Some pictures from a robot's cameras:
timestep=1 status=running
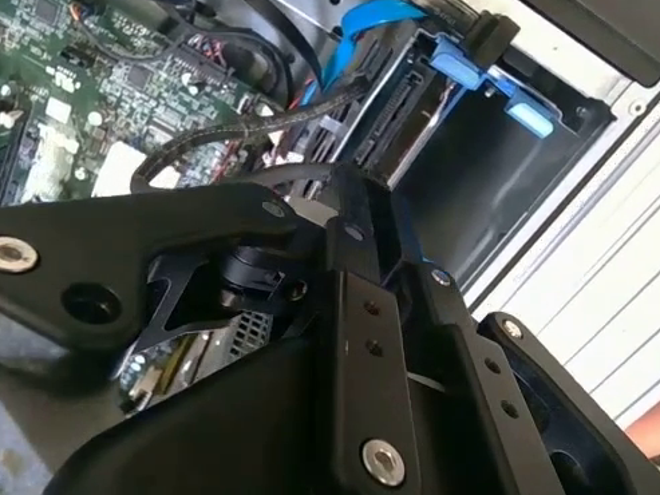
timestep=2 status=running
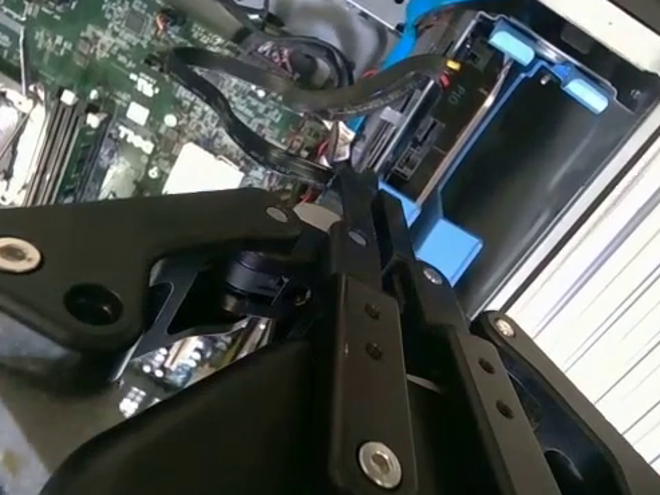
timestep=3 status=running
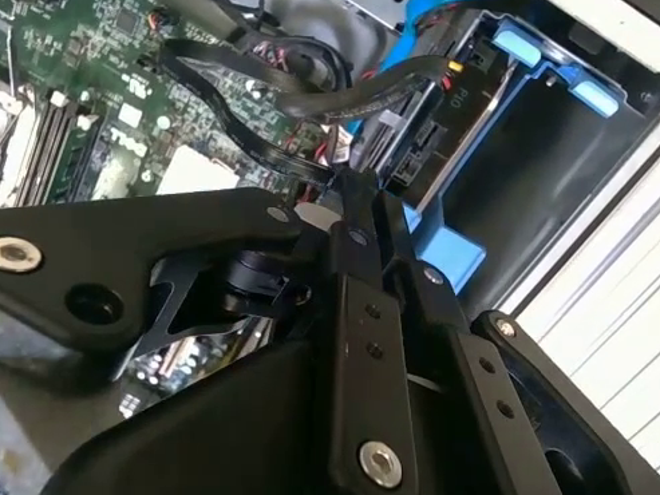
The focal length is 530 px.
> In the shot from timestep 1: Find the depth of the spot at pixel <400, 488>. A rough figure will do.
6 cm.
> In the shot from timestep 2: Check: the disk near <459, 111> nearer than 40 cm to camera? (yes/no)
Yes.
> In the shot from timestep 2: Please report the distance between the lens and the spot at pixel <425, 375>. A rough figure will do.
10 cm.
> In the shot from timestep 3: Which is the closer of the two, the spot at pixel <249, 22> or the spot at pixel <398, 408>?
The spot at pixel <398, 408>.
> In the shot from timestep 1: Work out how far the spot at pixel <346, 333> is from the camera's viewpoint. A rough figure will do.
8 cm.
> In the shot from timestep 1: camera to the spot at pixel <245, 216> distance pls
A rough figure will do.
10 cm.
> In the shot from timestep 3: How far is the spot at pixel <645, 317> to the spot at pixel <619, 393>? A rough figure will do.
7 cm.
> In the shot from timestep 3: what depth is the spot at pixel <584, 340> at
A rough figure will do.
39 cm.
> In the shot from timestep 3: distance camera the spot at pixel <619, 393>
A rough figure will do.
40 cm.
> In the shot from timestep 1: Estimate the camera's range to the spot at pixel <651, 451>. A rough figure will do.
56 cm.
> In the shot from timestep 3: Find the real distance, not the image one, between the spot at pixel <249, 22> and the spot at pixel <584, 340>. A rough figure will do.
32 cm.
